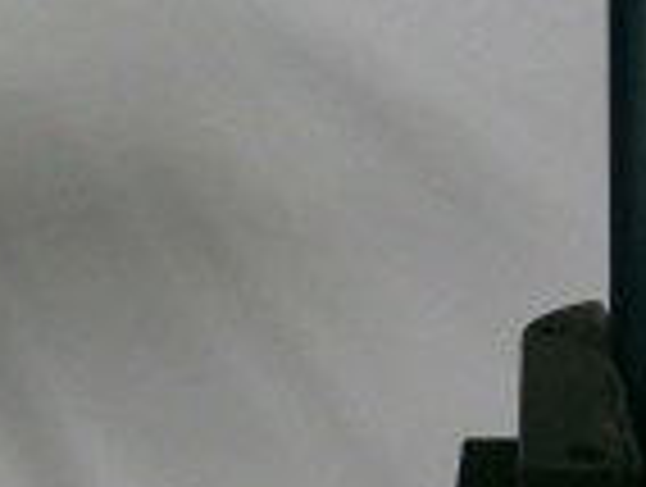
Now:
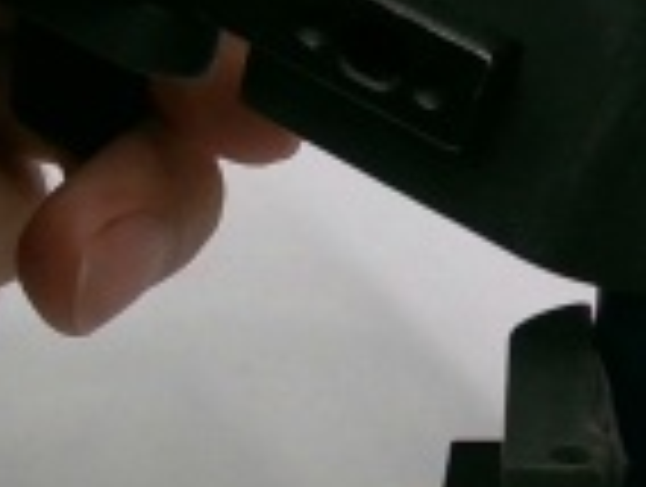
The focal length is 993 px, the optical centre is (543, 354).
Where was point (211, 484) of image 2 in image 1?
[41, 285]
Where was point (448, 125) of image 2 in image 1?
moved
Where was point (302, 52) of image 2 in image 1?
moved
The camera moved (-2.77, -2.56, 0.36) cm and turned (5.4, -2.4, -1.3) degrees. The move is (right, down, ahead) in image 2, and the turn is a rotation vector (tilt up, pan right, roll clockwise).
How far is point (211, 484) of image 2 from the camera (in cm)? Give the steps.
In image 1: (41, 285)
Lens distortion: small
Corrected for the turn = (41, 285) rotated by (-5.4, 2.4, 1.3) degrees = (94, 368)
Disparity in x = 94 − 211 = -117 px
Pixels from centre = 94 − 543 = -449 px
Depth = (focal length × move right − pixels from centre × move ahead) / disparity = (993 × (-2.77) − (-449) × 0.36) / (-117) = (-2750.61 − (-161.64)) / (-117) = -2588.97 / (-117) = 22.1 cm
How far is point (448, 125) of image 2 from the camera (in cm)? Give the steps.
In image 1: it moved, so can't triangulate
Depth by eye ≈ 9.1 cm
